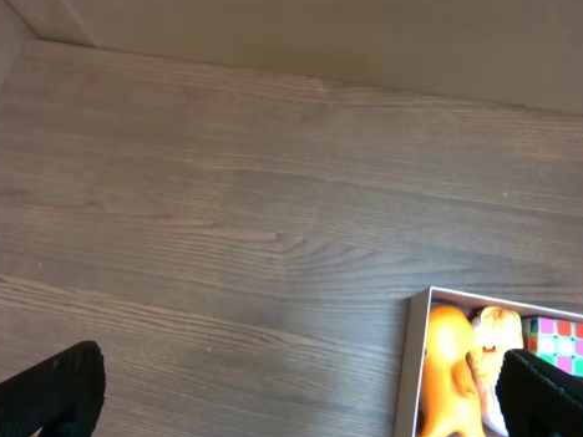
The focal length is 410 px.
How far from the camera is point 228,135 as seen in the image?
0.595 metres

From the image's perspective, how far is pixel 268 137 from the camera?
590 millimetres

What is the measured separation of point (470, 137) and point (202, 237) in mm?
404

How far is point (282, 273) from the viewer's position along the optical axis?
1.730 feet

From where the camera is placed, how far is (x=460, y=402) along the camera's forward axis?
1.338 feet

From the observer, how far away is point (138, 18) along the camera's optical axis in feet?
1.856

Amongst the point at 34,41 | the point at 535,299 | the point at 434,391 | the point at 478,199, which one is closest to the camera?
the point at 434,391

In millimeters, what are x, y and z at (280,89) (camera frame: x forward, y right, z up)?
(616, -16, 197)

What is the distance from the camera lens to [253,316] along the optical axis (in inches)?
20.16

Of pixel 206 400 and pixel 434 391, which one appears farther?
pixel 206 400

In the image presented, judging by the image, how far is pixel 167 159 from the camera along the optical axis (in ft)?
1.926

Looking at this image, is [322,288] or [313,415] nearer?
[313,415]

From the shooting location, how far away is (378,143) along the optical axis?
1.899 feet

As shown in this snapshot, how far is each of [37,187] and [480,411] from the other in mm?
632

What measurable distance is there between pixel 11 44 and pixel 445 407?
2.601 ft

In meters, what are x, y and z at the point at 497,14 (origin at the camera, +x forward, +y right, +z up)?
(0.439, 0.229, 0.227)

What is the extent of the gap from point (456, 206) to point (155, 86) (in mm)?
480

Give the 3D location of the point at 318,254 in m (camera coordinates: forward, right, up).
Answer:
(0.533, 0.036, -0.047)

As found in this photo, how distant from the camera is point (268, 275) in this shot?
1.729ft

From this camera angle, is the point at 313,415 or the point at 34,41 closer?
the point at 313,415

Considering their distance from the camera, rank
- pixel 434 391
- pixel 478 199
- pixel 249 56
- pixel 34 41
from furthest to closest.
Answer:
pixel 34 41
pixel 249 56
pixel 478 199
pixel 434 391

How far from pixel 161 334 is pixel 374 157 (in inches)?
14.52

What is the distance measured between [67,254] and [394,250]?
17.16 inches
